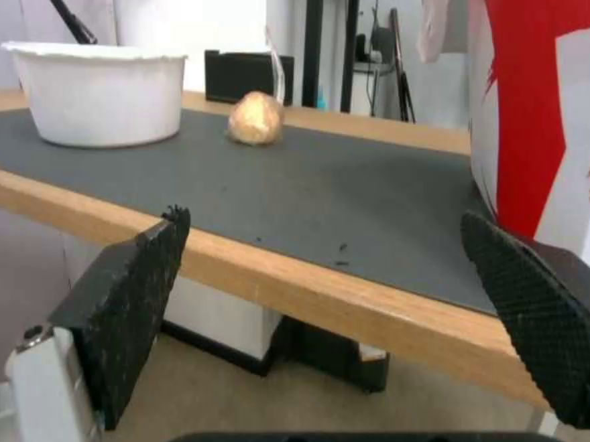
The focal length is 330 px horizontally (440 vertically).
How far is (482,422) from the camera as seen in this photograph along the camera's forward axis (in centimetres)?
114.8

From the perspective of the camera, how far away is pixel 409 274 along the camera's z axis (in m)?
0.236

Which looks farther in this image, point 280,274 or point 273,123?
point 273,123

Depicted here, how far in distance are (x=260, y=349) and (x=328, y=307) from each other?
3.592 ft

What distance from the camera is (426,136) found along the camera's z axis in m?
0.653

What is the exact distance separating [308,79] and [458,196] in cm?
74.4

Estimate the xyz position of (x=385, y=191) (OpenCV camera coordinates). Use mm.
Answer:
(106, -26, 377)

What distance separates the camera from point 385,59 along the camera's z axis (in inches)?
91.69

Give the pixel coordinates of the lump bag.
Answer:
(256,118)

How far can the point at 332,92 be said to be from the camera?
4.778 ft

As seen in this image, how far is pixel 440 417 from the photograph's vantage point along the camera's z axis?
45.49 inches

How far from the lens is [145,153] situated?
1.505ft

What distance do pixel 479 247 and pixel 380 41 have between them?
8.023 ft

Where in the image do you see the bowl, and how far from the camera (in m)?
(98, 90), 0.412 m

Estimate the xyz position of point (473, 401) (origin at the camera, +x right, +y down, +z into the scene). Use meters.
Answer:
(0.691, 0.525, 1.230)

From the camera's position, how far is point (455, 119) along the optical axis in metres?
2.699

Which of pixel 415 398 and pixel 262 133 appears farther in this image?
pixel 415 398

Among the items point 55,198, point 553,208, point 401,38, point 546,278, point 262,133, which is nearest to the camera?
point 546,278

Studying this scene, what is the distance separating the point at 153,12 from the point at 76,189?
2.720 feet
